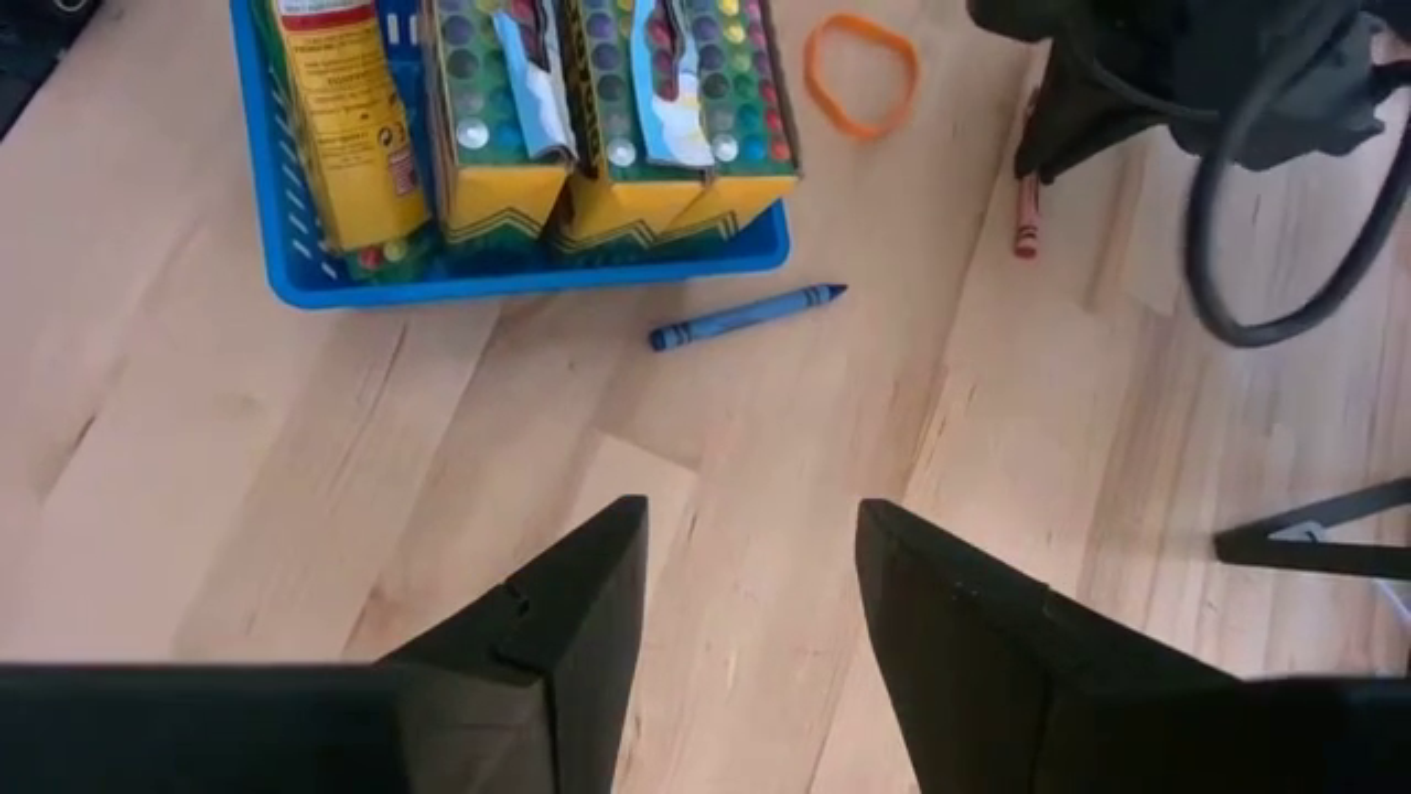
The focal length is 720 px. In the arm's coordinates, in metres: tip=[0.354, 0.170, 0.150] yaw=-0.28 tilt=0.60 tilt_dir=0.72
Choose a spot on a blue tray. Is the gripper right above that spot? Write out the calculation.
Blue tray: at (298, 274)
Going straight down, the gripper lands at: (573, 509)
Error right in the image ≈ -0.086 m
Error up in the image ≈ 0.064 m
Image right, in the arm's axes = (cos(yaw), sin(yaw)) = (cos(-0.28), sin(-0.28)) = (0.961, -0.276)
Image up, in the arm's axes = (-sin(yaw), cos(yaw)) = (0.276, 0.961)
Move = error right × image right + error up × image up = -0.086 × (0.961, -0.276) + 0.064 × (0.276, 0.961) = (-0.065, 0.085) m
New position = tip + move = (0.354, 0.170) + (-0.065, 0.085) = (0.289, 0.255) m
Distance to move = √((-0.065)² + 0.085²) = 0.107 m
Lined up (within 0.02 m)? 0.107 ≥ 0.02, so no
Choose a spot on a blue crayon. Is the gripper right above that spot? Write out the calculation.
Blue crayon: at (748, 314)
Going straight down, the gripper lands at: (573, 509)
Error right in the image ≈ 0.070 m
Error up in the image ≈ 0.079 m
Image right, in the arm's axes = (cos(yaw), sin(yaw)) = (cos(-0.28), sin(-0.28)) = (0.961, -0.276)
Image up, in the arm's axes = (-sin(yaw), cos(yaw)) = (0.276, 0.961)
Move = error right × image right + error up × image up = 0.070 × (0.961, -0.276) + 0.079 × (0.276, 0.961) = (0.089, 0.057) m
New position = tip + move = (0.354, 0.170) + (0.089, 0.057) = (0.443, 0.227) m
Distance to move = √(0.089² + 0.057²) = 0.106 m
Lined up (within 0.02 m)? 0.106 ≥ 0.02, so no
